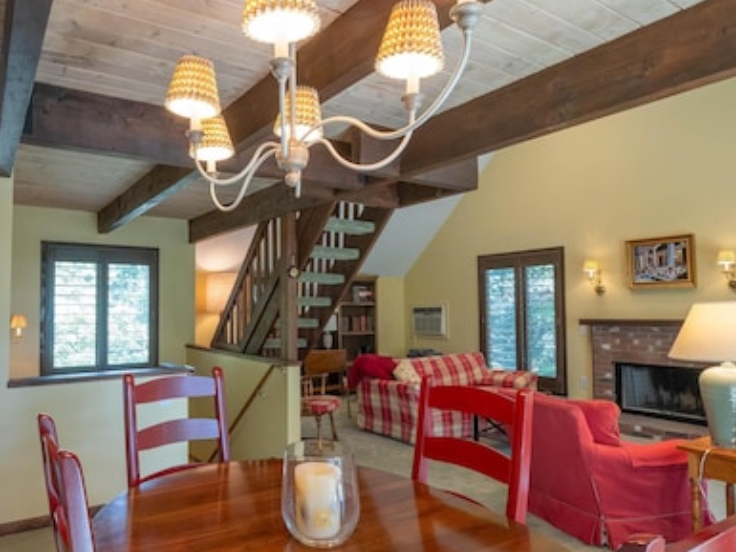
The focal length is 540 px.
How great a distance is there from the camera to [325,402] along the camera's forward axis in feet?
17.0

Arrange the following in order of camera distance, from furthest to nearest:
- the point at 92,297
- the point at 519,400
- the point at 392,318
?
the point at 392,318 → the point at 92,297 → the point at 519,400

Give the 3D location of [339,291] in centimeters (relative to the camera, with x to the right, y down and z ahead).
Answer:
(-36, 17, 588)

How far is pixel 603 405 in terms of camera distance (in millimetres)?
3348

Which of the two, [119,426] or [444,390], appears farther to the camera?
[119,426]

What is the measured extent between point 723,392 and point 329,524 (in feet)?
7.82

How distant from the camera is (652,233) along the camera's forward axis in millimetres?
6642

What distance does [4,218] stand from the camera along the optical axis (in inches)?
113

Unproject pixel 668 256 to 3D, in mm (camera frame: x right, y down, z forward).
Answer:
(3156, -198, 6463)

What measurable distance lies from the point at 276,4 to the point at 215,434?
1.54 m

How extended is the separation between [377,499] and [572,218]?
6.35 meters

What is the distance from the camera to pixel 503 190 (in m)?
7.99

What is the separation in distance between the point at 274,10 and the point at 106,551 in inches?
50.5

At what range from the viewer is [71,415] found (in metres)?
3.20

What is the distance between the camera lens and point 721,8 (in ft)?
6.66

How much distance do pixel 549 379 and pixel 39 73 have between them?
6.76m

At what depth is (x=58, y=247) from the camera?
514 cm

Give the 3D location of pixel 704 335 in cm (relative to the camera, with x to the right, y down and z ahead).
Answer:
(152, 28, 280)

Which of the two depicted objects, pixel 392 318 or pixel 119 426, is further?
pixel 392 318

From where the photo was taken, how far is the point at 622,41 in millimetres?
2283

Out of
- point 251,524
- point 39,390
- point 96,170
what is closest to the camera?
point 251,524

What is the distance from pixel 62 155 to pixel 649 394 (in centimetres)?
646

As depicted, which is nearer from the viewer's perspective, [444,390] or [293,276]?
[444,390]
